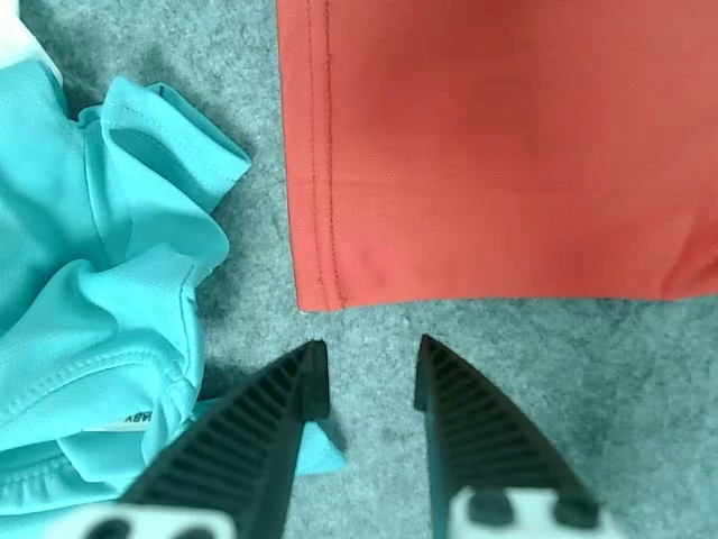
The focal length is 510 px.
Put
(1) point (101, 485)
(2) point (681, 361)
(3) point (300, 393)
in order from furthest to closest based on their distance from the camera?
(2) point (681, 361)
(1) point (101, 485)
(3) point (300, 393)

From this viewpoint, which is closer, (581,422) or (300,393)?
(300,393)

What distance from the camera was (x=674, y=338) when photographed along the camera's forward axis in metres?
0.218

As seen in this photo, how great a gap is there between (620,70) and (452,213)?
0.268ft

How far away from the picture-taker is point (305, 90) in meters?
0.200

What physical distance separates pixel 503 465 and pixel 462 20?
0.166m

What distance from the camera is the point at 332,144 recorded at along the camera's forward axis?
0.204 meters

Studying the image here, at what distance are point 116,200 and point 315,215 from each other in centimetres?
8.2

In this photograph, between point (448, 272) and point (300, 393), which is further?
point (448, 272)

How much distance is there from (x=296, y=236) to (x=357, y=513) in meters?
0.137

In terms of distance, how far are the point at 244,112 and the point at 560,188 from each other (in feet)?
0.428

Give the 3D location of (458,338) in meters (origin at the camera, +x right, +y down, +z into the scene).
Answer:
(0.044, 0.030, 0.222)

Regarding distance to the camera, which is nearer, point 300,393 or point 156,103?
point 300,393

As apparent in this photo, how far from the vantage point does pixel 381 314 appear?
0.221 m

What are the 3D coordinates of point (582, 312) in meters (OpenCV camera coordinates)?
(0.096, 0.018, 0.217)

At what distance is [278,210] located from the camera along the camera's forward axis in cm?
21.3

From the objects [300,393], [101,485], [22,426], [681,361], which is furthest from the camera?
[681,361]

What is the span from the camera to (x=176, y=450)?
3.51 inches

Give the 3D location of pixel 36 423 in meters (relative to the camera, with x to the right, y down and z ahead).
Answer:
(-0.108, 0.051, 0.171)

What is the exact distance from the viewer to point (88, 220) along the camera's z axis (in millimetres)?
208

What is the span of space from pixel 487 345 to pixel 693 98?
125mm

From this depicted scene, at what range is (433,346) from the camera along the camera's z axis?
126 mm

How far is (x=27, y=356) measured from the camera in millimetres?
169
